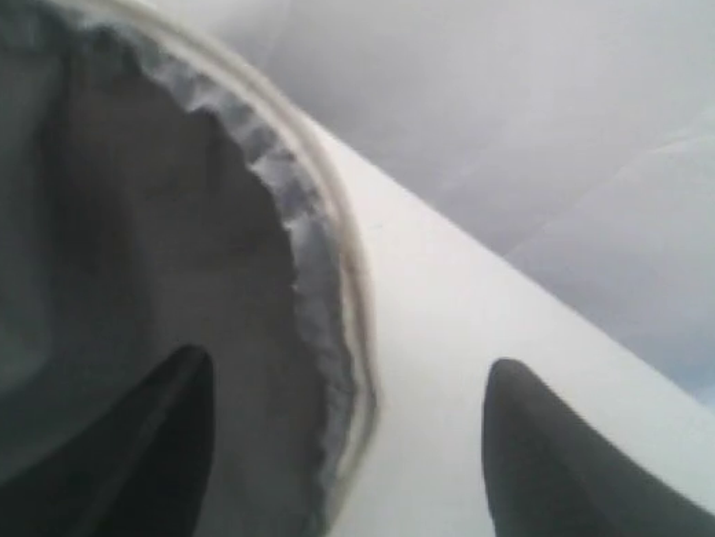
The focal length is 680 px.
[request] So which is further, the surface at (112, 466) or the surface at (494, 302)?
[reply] The surface at (494, 302).
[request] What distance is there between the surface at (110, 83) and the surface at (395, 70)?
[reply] Approximately 30.9 cm.
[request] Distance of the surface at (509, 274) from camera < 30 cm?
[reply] No.
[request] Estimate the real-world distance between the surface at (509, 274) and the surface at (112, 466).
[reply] Approximately 36.7 cm.
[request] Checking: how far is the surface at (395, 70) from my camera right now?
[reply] Approximately 44.3 cm.
